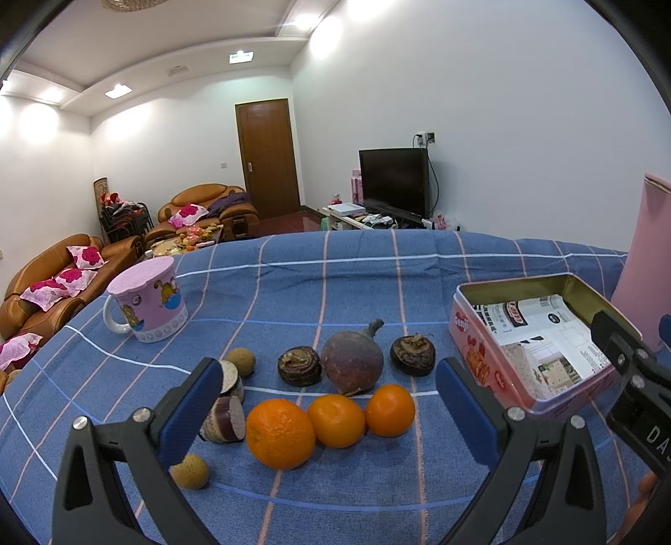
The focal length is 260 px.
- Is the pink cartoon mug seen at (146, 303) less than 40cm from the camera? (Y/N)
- Y.
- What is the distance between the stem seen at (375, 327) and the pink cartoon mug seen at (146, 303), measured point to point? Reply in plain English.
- It comes to 25.3cm.
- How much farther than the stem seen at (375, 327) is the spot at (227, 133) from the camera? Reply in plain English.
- About 318.0cm further away.
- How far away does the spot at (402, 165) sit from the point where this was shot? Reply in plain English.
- The camera is 149.9cm from the spot at (402, 165).
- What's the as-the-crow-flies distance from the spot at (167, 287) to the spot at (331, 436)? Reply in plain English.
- About 25.2cm apart.
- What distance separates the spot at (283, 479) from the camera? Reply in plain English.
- The spot at (283, 479) sits about 12.9cm away.
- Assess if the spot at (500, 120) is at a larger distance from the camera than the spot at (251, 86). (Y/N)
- N.
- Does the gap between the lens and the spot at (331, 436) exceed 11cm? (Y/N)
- Y.
